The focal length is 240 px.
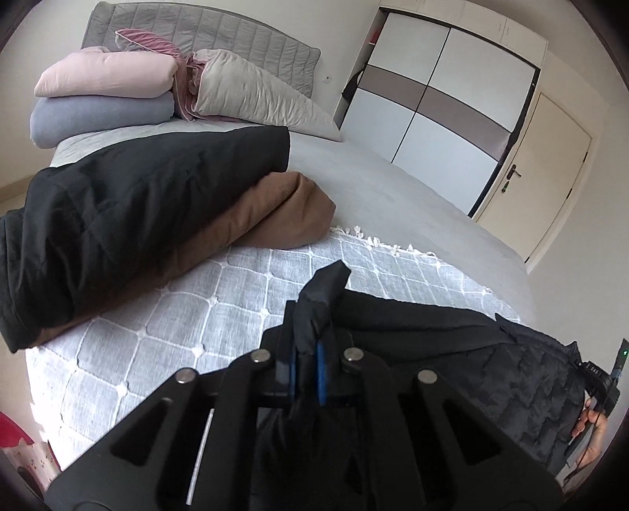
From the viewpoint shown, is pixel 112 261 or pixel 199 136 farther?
pixel 199 136

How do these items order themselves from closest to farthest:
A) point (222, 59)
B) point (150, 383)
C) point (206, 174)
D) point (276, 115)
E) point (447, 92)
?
point (150, 383) < point (206, 174) < point (222, 59) < point (276, 115) < point (447, 92)

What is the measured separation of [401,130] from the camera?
1.981 metres

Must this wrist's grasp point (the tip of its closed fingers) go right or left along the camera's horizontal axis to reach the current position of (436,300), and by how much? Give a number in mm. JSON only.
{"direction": "right", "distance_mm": 279}

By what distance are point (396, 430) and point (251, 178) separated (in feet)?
1.115

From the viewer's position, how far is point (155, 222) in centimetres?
21.9

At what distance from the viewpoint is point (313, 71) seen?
1574 mm

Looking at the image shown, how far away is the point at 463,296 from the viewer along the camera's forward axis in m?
0.510

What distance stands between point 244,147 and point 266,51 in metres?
1.483

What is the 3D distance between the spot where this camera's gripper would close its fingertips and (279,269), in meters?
0.245

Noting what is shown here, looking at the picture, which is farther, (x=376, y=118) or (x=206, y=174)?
(x=376, y=118)

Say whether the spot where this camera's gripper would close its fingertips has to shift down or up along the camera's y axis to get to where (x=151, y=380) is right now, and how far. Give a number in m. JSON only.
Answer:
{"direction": "down", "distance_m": 0.092}

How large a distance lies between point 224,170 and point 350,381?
0.980ft

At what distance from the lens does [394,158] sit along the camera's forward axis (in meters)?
2.127

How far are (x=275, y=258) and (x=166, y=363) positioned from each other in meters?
0.231

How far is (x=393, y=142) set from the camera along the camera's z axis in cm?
207.4

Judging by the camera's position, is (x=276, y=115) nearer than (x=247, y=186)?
No

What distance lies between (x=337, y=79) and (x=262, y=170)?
2.260 meters

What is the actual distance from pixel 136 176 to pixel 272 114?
0.981 meters

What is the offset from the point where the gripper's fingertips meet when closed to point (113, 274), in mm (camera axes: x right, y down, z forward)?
(-194, -16, 56)

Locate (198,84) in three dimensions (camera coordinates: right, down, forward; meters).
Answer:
(-0.426, -0.674, 0.711)

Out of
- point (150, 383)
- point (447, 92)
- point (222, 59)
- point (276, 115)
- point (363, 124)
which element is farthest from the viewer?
point (363, 124)

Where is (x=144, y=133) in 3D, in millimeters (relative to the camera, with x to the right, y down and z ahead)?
(-569, -428, 632)

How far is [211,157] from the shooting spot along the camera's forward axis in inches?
11.23

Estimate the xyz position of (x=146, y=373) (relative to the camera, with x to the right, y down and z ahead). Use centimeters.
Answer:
(-16.6, 12.2, 18.8)

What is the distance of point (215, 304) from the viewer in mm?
285

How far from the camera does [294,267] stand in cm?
38.5
